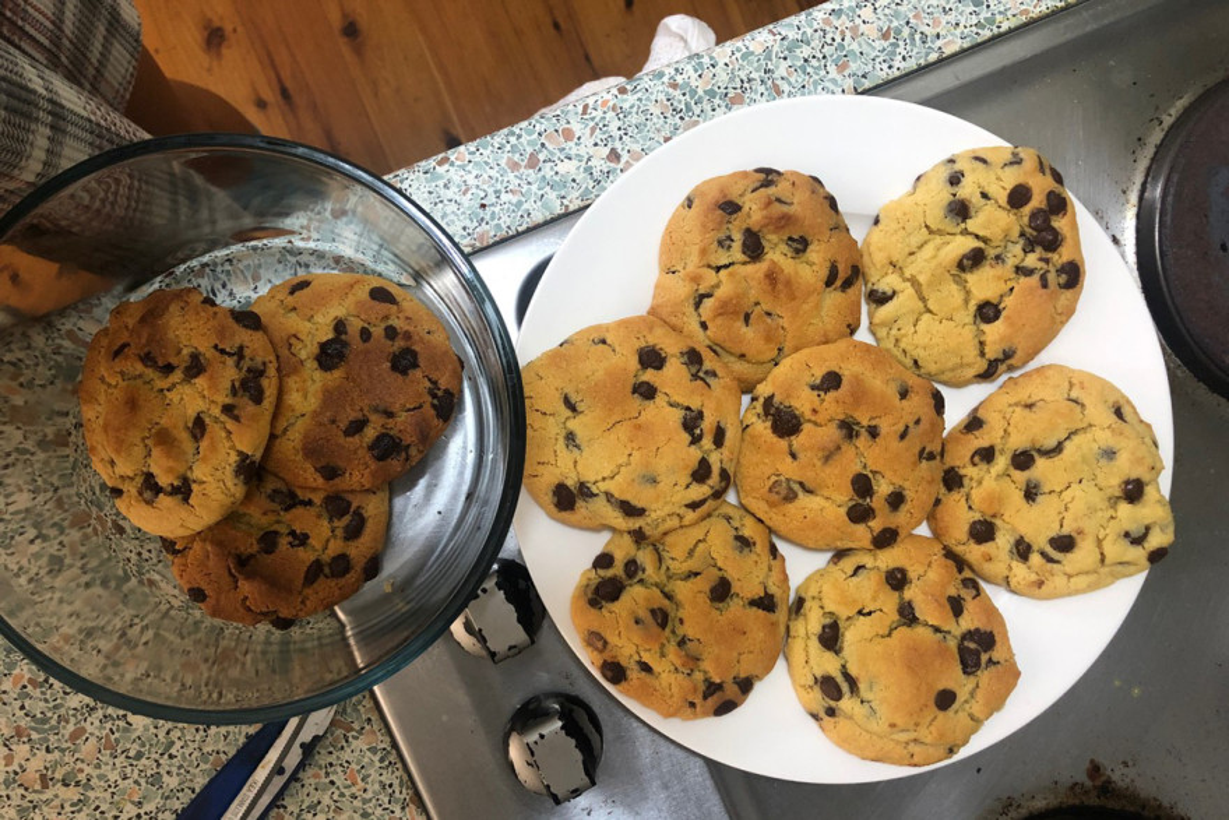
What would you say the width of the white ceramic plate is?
10.4 inches
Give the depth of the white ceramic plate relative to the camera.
16.2 inches
